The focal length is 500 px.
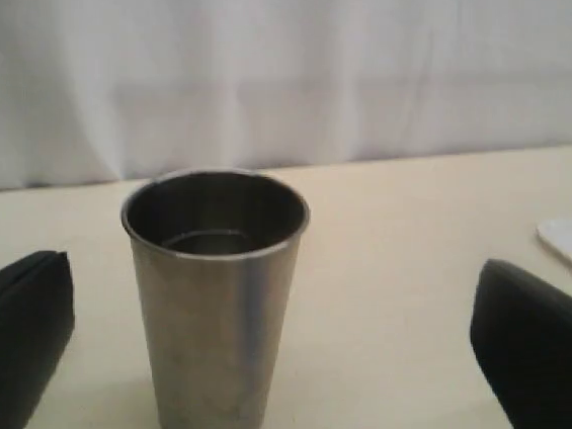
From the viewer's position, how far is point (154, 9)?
0.505 meters

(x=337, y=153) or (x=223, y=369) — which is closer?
(x=223, y=369)

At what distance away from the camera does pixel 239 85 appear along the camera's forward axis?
572 mm

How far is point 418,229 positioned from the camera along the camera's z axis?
20.82 inches

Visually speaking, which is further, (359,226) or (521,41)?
(521,41)

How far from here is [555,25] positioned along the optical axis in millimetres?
661

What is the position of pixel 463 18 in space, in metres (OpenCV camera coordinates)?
(0.222, -0.246, 0.619)

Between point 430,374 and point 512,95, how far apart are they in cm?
48.9

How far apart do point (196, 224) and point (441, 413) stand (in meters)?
0.193

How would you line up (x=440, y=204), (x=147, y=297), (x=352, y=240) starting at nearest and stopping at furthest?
(x=147, y=297) → (x=352, y=240) → (x=440, y=204)

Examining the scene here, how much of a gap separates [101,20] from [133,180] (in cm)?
18.3

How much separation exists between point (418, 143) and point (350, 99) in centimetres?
12.6

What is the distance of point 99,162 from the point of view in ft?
1.840

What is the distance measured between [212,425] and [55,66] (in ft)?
1.310

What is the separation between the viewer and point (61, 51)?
1.624 ft

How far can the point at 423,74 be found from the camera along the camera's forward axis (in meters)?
0.638

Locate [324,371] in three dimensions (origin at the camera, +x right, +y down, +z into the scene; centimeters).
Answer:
(2.6, 10.6, 34.9)

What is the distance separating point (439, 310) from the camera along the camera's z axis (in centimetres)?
41.3

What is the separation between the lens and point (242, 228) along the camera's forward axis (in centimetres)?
29.0

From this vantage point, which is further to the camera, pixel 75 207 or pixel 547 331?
pixel 75 207

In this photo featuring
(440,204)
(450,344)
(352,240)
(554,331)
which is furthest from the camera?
(440,204)

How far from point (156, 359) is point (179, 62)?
37.2 centimetres

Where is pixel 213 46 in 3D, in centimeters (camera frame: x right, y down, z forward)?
(-8.1, -18.7, 54.1)
